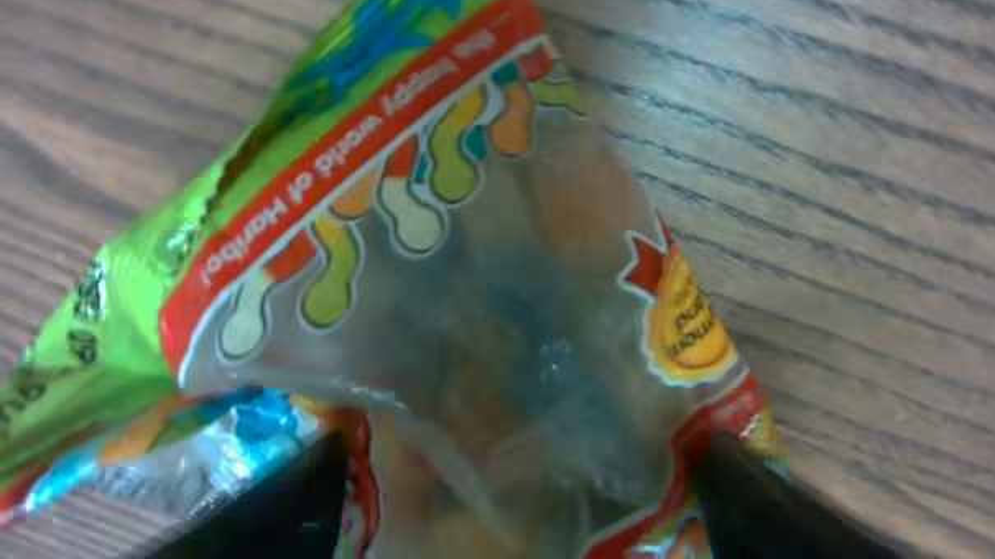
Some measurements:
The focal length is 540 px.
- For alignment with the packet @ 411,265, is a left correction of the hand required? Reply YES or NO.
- YES
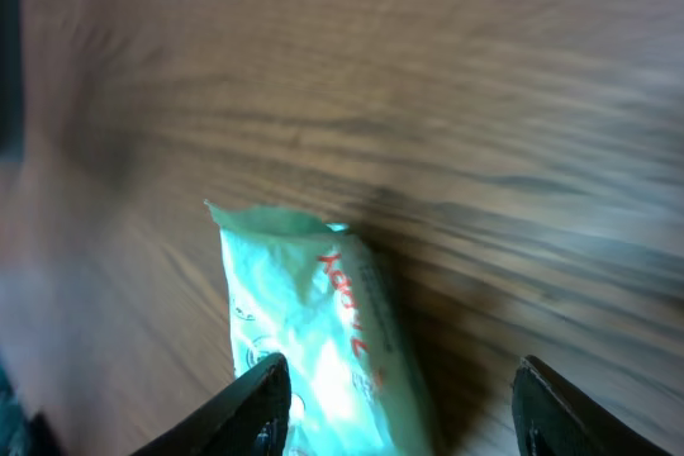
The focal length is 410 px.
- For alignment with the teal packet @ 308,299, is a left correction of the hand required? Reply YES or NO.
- YES
